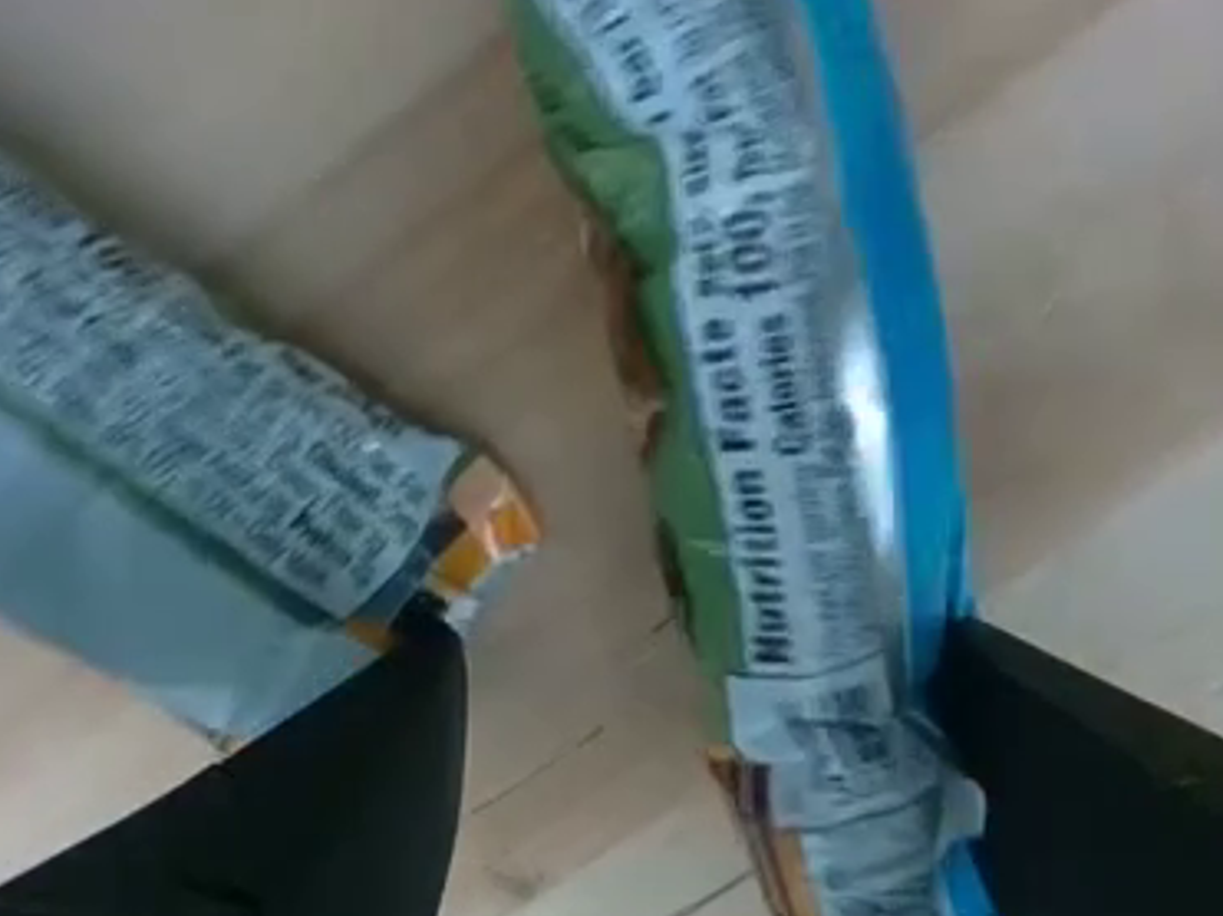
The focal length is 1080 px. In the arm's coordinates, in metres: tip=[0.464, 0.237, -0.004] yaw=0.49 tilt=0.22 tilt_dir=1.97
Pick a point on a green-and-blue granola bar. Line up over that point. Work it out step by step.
Green-and-blue granola bar: at (776, 406)
Going straight down, the gripper lands at: (727, 674)
Gap right in the picture ~ 0.001 m
Gap up in the picture ~ 0.029 m
Picture right, in the arm's axes = (cos(yaw), sin(yaw)) = (cos(0.49), sin(0.49)) = (0.882, 0.471)
Picture up, in the arm's axes = (-sin(yaw), cos(yaw)) = (-0.471, 0.882)
Move = gap right * picture right + gap up * picture up = 0.001 * (0.882, 0.471) + 0.029 * (-0.471, 0.882) = (-0.013, 0.026) m
New position = tip + move = (0.464, 0.237) + (-0.013, 0.026) = (0.451, 0.263) m
Distance to move = sqrt((-0.013)**2 + 0.026**2) = 0.029 m
Lined up before moving (within 0.02 m)? 0.029 >= 0.02, so no
